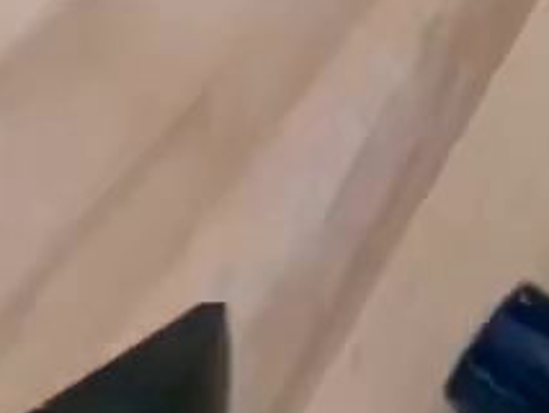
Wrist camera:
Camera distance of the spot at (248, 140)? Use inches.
Roughly 9.1 inches.

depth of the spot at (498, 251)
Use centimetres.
Roughly 19.9 centimetres.

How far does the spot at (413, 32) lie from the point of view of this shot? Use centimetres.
Roughly 25.8 centimetres.

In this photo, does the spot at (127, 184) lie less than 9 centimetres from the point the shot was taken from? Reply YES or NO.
NO.

